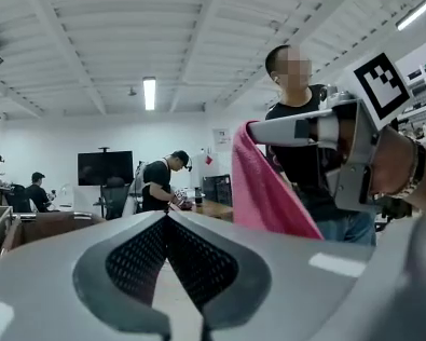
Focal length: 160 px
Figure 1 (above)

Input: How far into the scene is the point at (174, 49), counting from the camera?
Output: 1929 mm
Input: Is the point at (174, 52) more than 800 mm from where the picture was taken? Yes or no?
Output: yes
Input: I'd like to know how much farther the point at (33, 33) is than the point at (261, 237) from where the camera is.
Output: 664 mm
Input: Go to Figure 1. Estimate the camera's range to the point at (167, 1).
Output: 1150 mm
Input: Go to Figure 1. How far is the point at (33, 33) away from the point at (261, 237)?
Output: 2855 mm
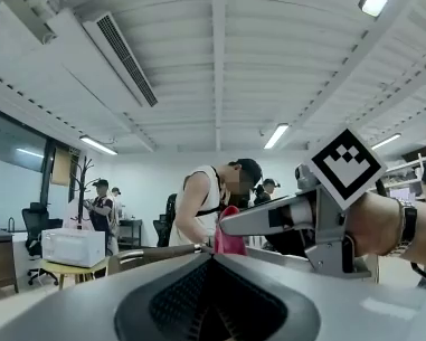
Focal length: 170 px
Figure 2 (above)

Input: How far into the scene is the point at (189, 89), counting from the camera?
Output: 2538 mm
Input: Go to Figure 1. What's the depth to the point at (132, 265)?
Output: 76 mm
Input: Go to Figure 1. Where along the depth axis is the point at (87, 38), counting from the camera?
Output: 1211 mm
